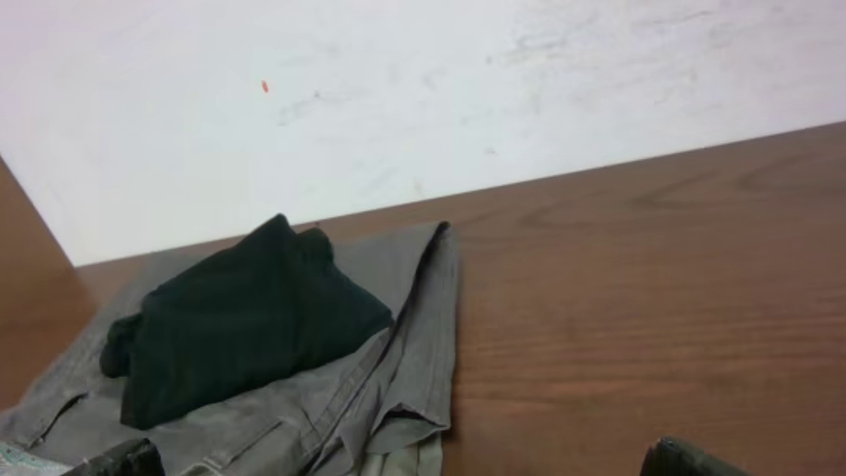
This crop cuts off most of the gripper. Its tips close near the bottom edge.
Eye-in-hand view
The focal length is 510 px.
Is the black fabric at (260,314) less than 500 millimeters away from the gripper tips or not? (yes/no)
Yes
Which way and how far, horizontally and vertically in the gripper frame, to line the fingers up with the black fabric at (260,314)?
Left 95 millimeters; down 93 millimeters
